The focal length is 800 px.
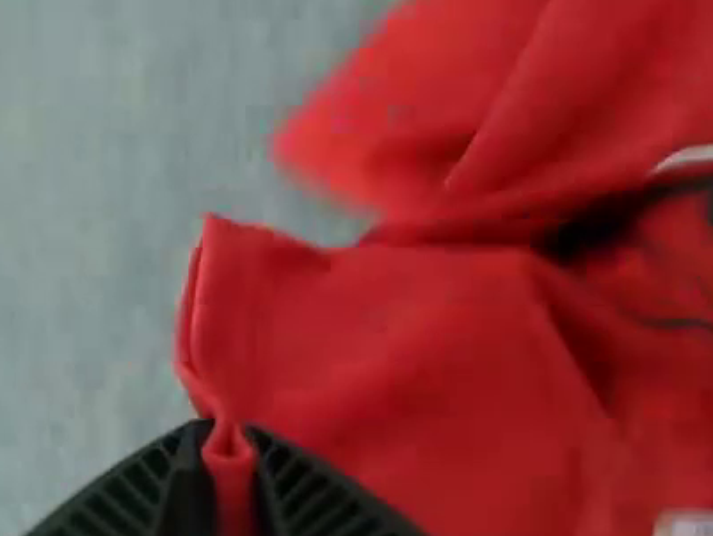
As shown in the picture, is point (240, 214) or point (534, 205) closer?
point (534, 205)

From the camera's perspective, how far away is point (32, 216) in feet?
1.227

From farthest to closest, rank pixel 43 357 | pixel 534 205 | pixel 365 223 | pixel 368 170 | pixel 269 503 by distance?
1. pixel 43 357
2. pixel 365 223
3. pixel 368 170
4. pixel 534 205
5. pixel 269 503

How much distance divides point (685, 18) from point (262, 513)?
21.9cm

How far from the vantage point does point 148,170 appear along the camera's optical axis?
36.1 centimetres

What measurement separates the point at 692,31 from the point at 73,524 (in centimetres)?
23.9

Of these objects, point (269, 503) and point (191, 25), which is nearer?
point (269, 503)

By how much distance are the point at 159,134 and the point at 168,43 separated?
44 millimetres

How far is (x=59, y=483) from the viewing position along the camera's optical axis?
342mm

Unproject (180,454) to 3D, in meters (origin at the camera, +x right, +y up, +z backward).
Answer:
(-0.026, -0.028, -0.118)

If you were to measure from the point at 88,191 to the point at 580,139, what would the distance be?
8.78 inches

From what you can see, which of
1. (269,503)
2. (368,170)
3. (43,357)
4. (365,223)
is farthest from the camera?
(43,357)

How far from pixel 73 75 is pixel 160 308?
129 millimetres

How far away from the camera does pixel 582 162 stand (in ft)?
0.837

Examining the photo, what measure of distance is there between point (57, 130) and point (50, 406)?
5.22 inches

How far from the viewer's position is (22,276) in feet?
1.210

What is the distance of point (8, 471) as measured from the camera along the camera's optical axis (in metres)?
0.351

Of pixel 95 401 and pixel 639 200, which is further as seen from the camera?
pixel 95 401

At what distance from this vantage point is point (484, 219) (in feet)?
0.830

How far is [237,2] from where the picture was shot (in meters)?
0.367

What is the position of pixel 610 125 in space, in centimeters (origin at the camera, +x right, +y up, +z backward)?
(7.6, 4.3, -25.7)

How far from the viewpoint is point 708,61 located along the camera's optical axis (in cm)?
26.1

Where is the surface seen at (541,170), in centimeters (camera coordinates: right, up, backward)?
(5.6, 3.0, -25.6)
